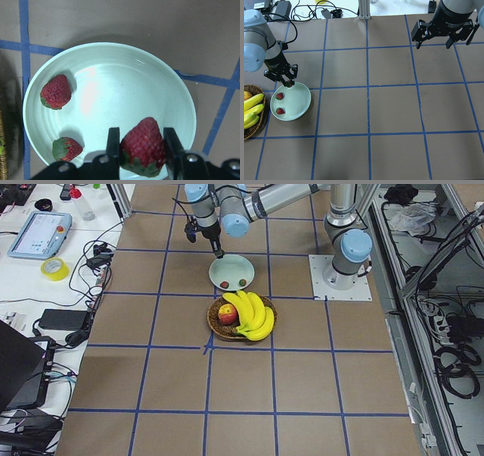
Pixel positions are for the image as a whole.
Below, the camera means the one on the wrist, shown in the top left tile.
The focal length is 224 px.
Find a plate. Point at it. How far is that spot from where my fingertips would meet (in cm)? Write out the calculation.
Where the fingertips would meet: pixel (142, 140), depth ~ 15.9 cm
Plate: pixel (112, 86), depth ~ 25.5 cm
Forward = object depth - fingertip depth = 25.5 - 15.9 = 9.6 cm
Right of the fingertips ~ -2.7 cm
Down from the fingertips ~ -3.8 cm
Straight-line distance = sqrt(forward**2 + right**2 + down**2) = sqrt(9.6**2 + (-2.7)**2 + (-3.8)**2) = 10.7 cm
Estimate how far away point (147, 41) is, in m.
0.237
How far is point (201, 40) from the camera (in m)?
0.234
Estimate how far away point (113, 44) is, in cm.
21.5
